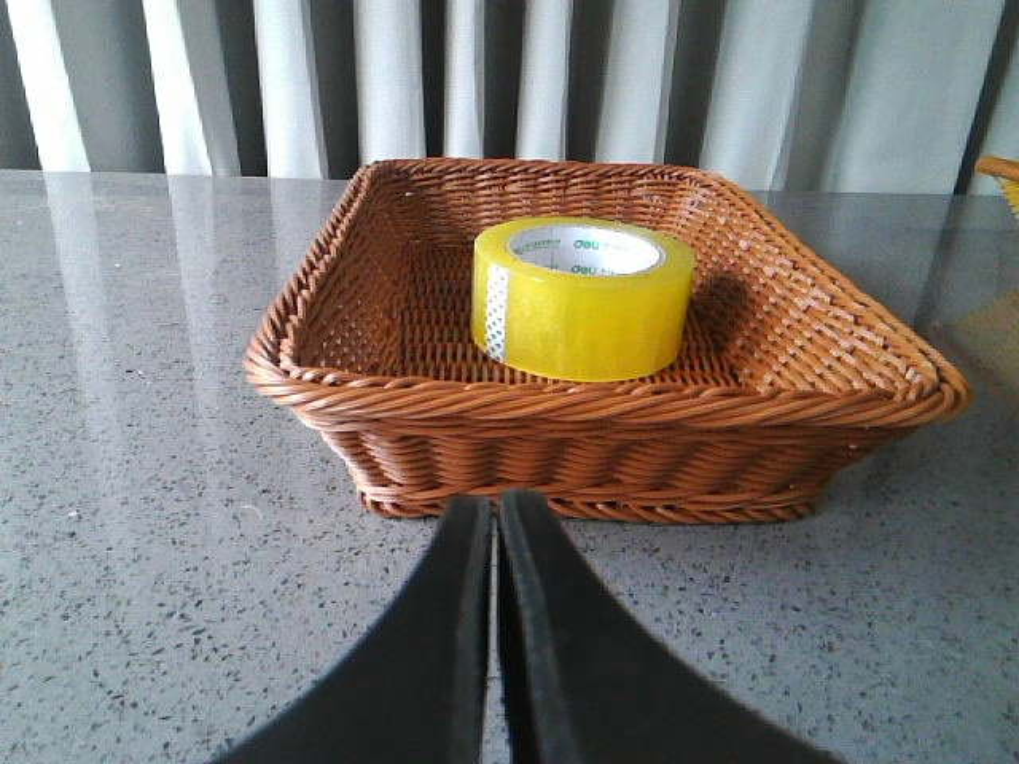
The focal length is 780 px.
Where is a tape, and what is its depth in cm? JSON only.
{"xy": [581, 298], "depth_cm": 34.9}
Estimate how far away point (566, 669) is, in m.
0.069
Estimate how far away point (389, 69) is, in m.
0.707
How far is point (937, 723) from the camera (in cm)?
22.1
